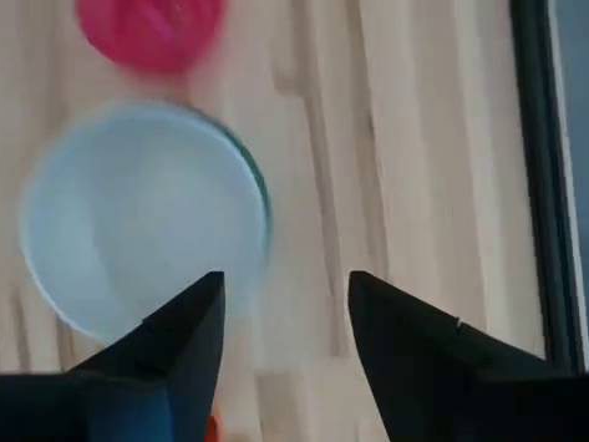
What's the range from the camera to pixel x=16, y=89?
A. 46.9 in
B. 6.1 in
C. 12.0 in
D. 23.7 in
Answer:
C. 12.0 in
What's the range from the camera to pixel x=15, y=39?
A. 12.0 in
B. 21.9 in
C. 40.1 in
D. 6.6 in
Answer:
A. 12.0 in
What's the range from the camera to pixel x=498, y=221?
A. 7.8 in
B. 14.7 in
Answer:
B. 14.7 in
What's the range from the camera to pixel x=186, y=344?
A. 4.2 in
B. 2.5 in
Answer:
B. 2.5 in
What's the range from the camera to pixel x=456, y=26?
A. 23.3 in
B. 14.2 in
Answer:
B. 14.2 in
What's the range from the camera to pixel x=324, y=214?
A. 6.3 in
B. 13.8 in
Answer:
B. 13.8 in
